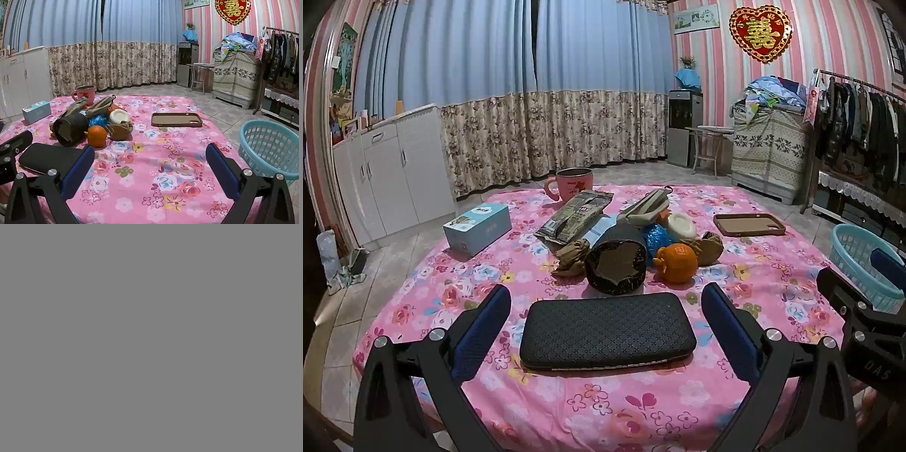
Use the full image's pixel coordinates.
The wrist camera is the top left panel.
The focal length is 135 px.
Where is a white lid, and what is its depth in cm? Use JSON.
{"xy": [118, 115], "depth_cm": 35.5}
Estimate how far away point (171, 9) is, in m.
2.627
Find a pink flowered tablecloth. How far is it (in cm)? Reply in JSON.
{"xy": [149, 179], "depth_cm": 19.0}
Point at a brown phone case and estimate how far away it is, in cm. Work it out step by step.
Pixel: (176, 119)
Edge pixels: (150, 119), (201, 119)
Size in pixels = 201 - 150 = 51 px
True size ~ 15.5 cm
Depth = focal length * true size / size in pixels = 135 * 15.5 / 51 = 41.0 cm
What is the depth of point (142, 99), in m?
0.565
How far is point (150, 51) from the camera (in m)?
2.742
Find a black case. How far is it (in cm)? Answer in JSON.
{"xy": [48, 157], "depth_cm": 18.8}
